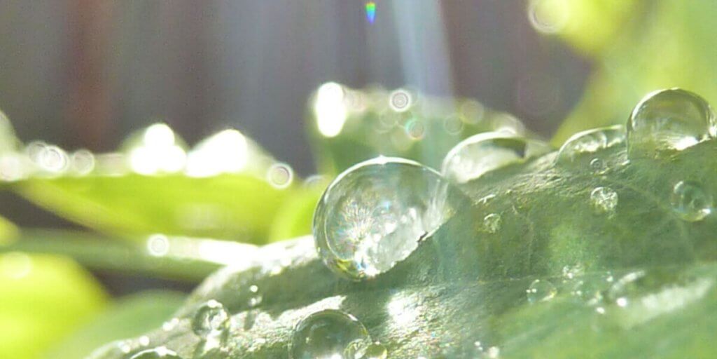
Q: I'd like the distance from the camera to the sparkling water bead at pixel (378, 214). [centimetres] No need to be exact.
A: 3 cm, roughly.
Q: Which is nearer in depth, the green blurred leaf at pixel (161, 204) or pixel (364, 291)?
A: Pixel (364, 291) is nearer.
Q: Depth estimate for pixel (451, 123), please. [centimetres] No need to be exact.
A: Looks like 6 cm.
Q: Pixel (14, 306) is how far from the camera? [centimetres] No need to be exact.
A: Approximately 6 cm.
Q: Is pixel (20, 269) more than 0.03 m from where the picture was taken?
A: Yes.
